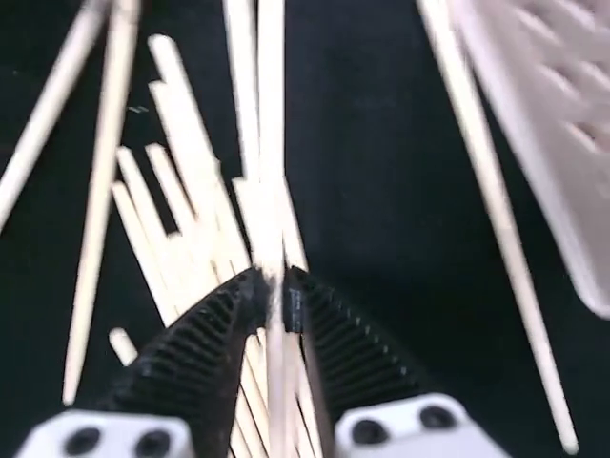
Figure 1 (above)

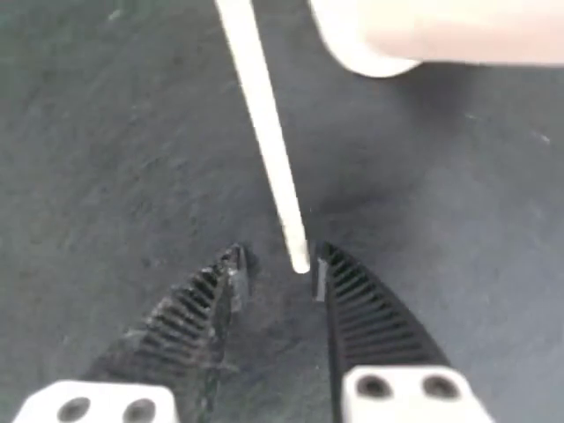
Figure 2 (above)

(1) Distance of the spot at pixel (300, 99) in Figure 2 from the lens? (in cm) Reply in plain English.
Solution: The camera is 11.3 centimeters from the spot at pixel (300, 99) in Figure 2.
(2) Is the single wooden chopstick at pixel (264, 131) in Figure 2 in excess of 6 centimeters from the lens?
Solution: Yes.
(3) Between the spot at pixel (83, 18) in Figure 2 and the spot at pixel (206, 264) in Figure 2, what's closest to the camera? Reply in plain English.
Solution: The spot at pixel (83, 18) in Figure 2 is closest.
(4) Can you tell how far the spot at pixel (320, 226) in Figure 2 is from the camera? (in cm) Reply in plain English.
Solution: I'd estimate 12.9 centimeters.
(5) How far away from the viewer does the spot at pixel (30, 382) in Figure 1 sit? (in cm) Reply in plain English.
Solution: 16.1 centimeters, roughly.
